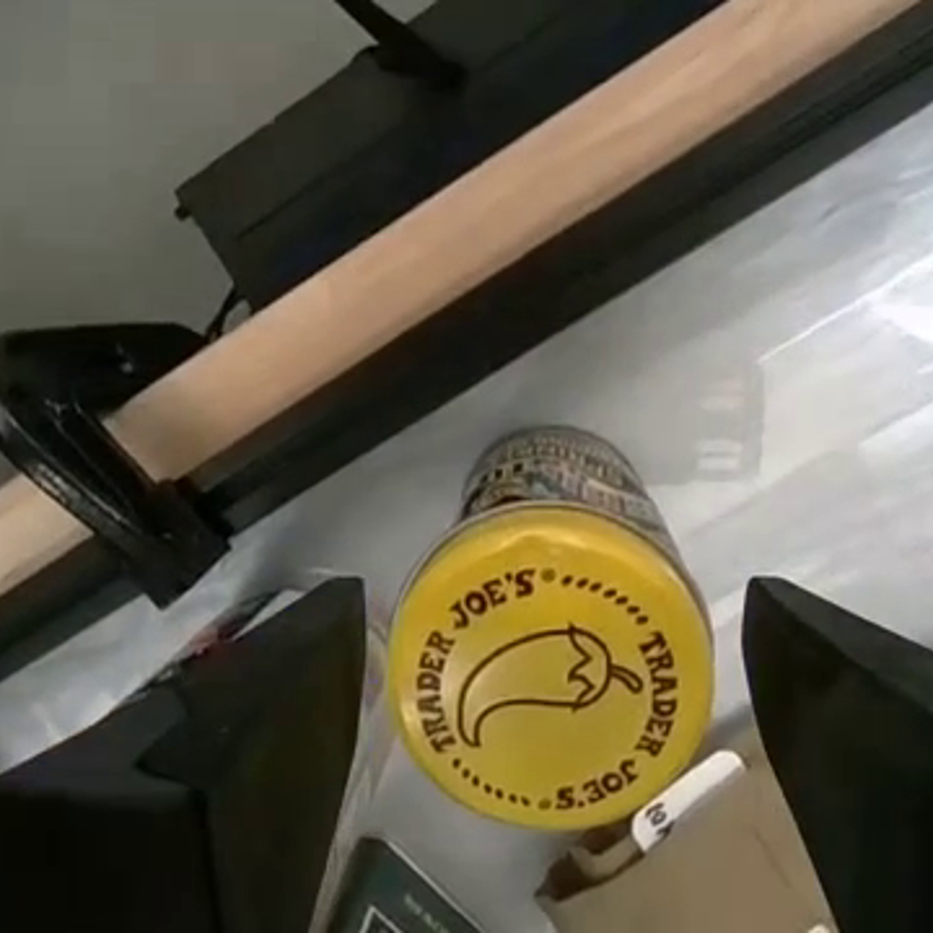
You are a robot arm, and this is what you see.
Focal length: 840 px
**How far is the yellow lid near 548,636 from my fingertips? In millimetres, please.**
9 mm

